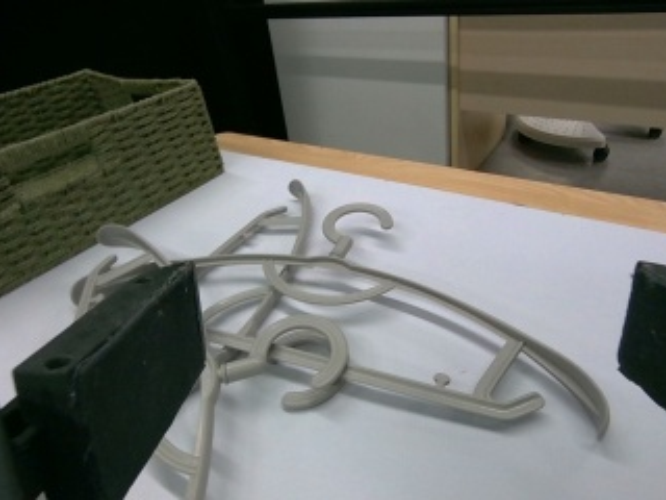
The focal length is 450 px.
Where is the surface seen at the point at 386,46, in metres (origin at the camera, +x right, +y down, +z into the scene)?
(0.180, -0.682, 1.505)

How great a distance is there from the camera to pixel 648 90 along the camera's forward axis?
117.1cm

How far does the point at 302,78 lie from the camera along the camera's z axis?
1746mm

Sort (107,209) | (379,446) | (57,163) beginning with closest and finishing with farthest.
(379,446)
(57,163)
(107,209)

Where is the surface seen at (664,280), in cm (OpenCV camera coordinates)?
(6.1, 0.6, 7.8)

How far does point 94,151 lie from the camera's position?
19.05 inches

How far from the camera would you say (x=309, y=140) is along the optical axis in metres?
1.893

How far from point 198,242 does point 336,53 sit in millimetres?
1343

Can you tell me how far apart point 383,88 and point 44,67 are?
993mm

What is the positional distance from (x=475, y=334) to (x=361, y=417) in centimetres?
10.2

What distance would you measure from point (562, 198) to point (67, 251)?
521 millimetres

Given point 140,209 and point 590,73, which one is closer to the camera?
point 140,209

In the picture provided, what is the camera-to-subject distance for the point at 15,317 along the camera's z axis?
41.8cm

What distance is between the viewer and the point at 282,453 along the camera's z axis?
26.7 cm

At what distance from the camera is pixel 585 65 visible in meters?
1.233

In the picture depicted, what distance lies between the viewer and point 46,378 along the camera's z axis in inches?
2.33

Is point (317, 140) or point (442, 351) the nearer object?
point (442, 351)

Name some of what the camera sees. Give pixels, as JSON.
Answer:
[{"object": "hangers", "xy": [346, 323]}]
